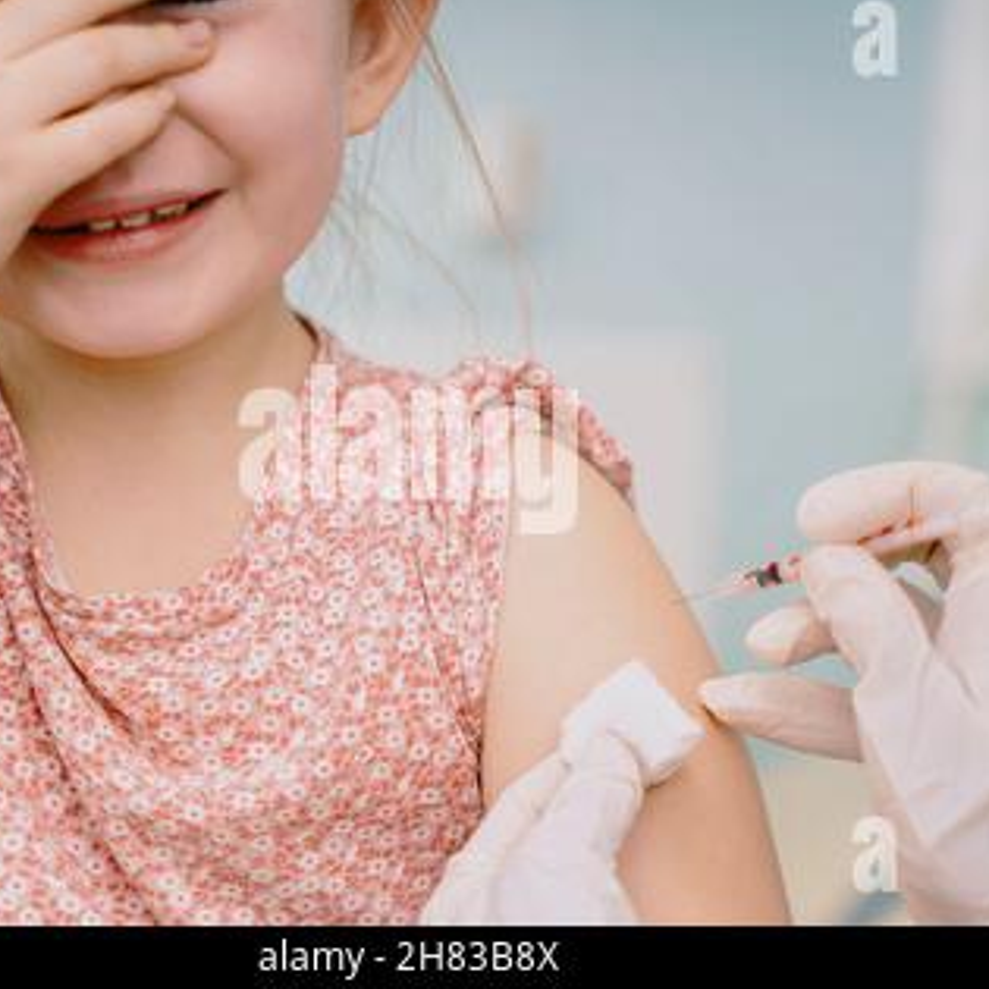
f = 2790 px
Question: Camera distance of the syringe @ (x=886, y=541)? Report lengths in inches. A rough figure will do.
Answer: 29 in.

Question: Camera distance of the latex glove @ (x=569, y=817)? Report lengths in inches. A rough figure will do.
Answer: 27 in.

